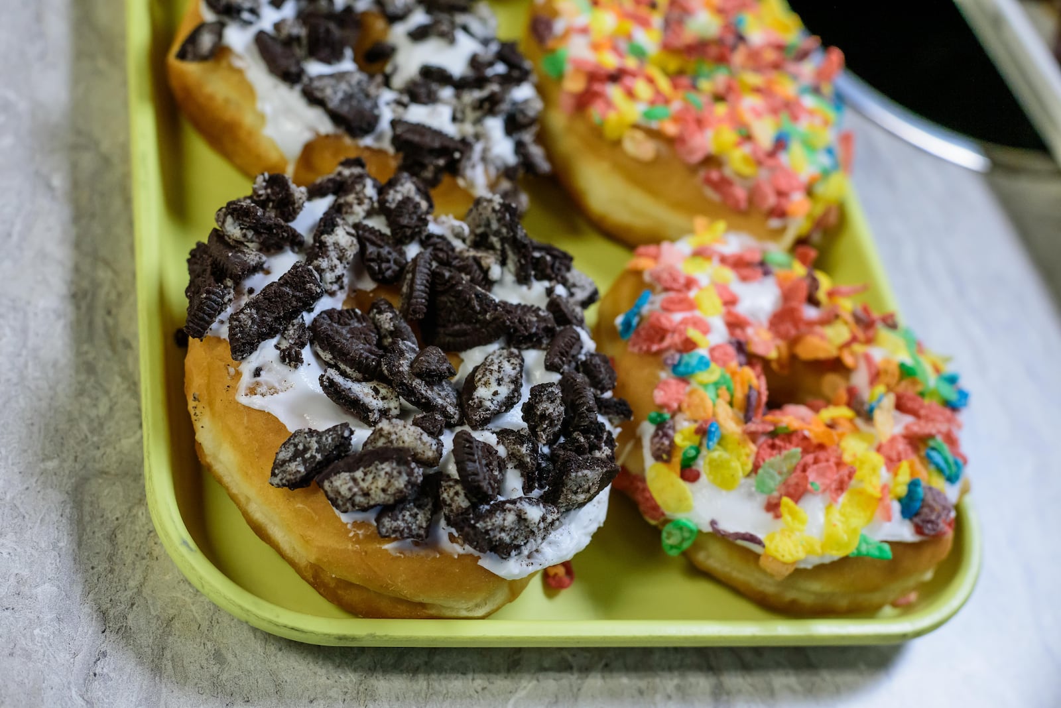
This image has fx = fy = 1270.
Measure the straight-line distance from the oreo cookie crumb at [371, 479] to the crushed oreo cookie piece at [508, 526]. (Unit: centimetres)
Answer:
~3.1 cm
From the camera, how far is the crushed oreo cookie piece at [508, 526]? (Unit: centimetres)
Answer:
~27.1 cm
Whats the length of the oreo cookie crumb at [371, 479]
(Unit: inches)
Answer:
~0.8 in
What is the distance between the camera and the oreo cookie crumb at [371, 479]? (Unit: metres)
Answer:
~0.265 m
